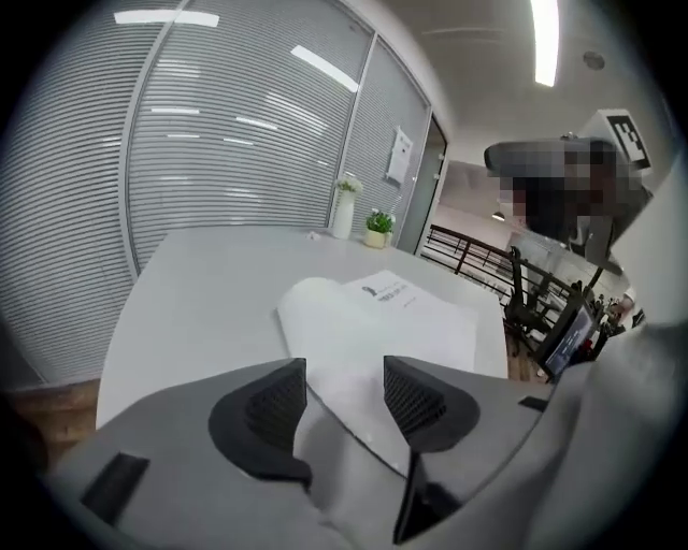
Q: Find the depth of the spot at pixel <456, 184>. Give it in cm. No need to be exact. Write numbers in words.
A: three hundred nine centimetres
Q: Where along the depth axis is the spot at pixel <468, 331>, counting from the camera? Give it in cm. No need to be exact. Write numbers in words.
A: twenty-six centimetres
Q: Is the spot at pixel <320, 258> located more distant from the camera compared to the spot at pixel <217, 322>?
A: yes
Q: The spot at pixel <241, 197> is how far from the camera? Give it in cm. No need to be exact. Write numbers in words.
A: sixty-six centimetres
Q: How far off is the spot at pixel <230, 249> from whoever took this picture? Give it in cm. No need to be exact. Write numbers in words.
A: forty-two centimetres
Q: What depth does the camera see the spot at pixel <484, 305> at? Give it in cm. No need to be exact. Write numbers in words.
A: forty-one centimetres
